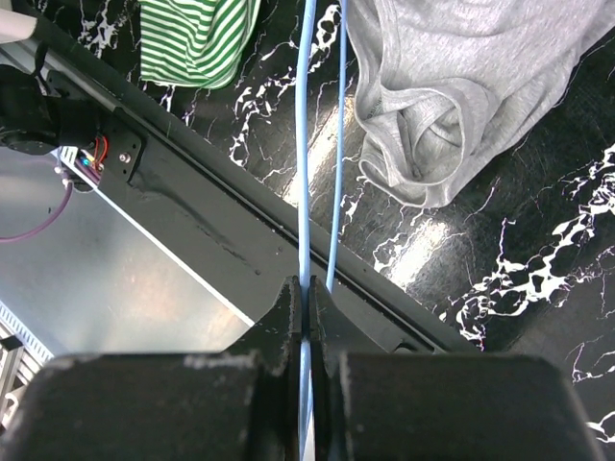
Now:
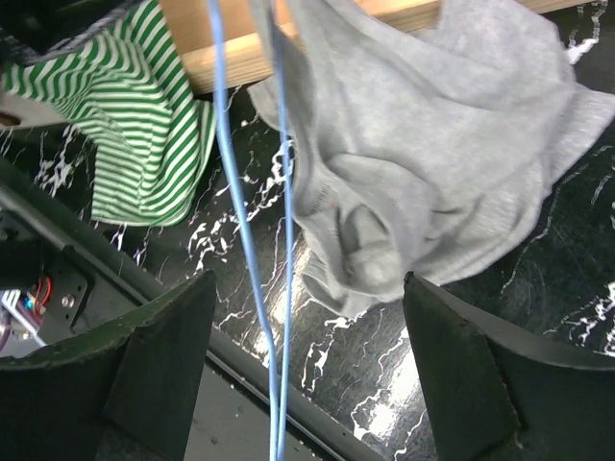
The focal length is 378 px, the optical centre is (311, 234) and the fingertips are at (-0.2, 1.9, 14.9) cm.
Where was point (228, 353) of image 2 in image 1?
[269, 205]
